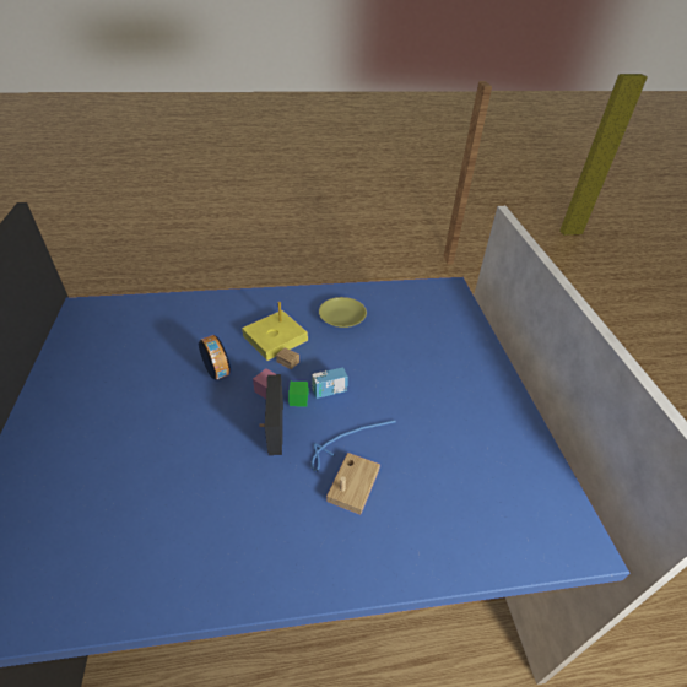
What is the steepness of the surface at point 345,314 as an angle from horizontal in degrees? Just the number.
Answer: 1
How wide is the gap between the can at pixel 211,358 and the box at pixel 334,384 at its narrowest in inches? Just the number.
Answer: 6
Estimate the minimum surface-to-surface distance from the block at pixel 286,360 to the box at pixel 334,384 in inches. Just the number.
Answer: 3
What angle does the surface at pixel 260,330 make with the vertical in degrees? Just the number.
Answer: 89
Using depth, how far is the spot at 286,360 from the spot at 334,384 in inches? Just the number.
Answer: 5
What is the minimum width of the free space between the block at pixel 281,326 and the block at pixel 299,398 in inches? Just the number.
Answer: 4
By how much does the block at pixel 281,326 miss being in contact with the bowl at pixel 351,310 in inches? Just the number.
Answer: 2
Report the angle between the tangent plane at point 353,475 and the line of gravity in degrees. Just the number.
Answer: 90
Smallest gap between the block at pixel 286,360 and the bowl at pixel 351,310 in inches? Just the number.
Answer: 5
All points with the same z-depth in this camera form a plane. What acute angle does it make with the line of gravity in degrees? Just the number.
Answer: 42
